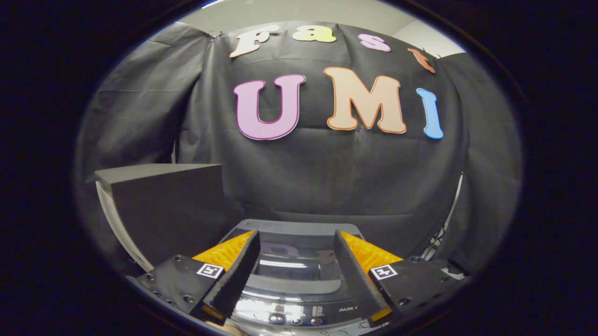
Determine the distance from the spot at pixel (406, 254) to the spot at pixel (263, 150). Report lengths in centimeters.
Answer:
around 98.6cm
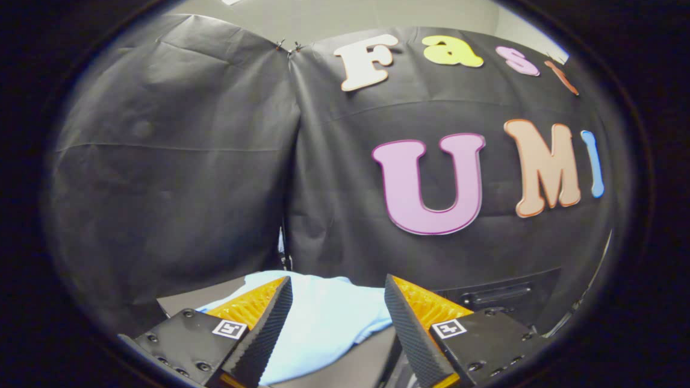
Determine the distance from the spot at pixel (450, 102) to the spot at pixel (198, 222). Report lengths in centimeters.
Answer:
around 74.4cm
